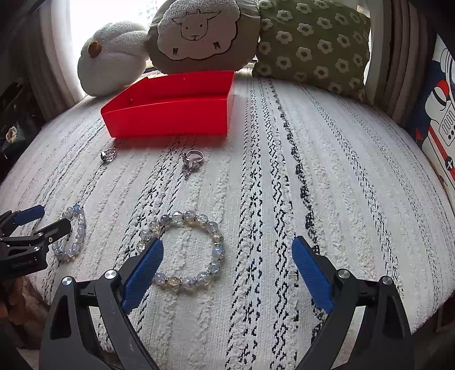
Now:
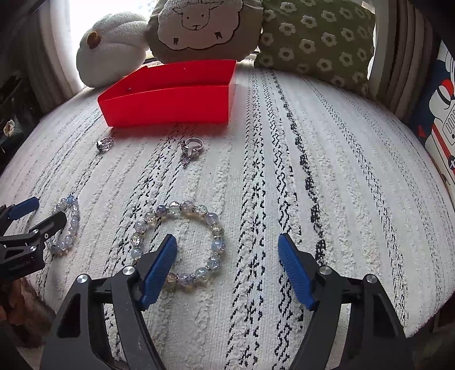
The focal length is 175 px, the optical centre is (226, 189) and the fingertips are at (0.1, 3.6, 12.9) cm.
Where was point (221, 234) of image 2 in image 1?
[221, 241]
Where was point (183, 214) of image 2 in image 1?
[185, 222]
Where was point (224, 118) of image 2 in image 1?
[223, 131]
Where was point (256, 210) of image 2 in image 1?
[253, 218]
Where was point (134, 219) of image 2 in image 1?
[140, 227]
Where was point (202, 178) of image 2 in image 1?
[202, 189]
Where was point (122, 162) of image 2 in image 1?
[127, 173]
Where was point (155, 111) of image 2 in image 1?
[156, 124]
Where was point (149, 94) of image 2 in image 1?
[150, 107]
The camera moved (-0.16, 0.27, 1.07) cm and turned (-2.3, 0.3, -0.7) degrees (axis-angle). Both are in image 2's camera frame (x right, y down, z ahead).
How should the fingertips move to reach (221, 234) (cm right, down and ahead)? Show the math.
Match in image 1: (221, 241)
Lens distortion: small
With the camera's turn undone = (221, 241) rotated by (2.3, -0.3, 0.7) degrees = (220, 233)
Parallax in x = 220 - 221 = -1 px, too small to triangulate
Depth by eye: about 12.5 cm
Right of the camera = (x - centre x) * depth / focal length = (221 - 226) * 12.5 / 175 = -0.4 cm
Down from the camera = (y - centre y) * depth / focal length = (234 - 189) * 12.5 / 175 = 3.2 cm
From the fingertips = (right, down, depth) - fingertips = (-0.4, 3.2, 12.5) - (0.1, 3.6, 12.9) = (-0.5, -0.4, -0.4) cm
Between the fingers? yes
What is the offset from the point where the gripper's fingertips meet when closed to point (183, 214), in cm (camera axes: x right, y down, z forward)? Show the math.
Match in image 1: (185, 222)
Lens distortion: small
With the camera's turn undone = (185, 222) rotated by (2.3, -0.3, 0.7) degrees = (184, 214)
Parallax in x = 184 - 183 = 1 px, too small to triangulate
Depth by eye: about 14.0 cm
Right of the camera = (x - centre x) * depth / focal length = (183 - 226) * 14.0 / 175 = -3.4 cm
Down from the camera = (y - centre y) * depth / focal length = (214 - 189) * 14.0 / 175 = 2.0 cm
From the fingertips = (right, down, depth) - fingertips = (-3.4, 2.0, 14.0) - (0.1, 3.6, 12.9) = (-3.5, -1.6, 1.1) cm
Between the fingers? maybe
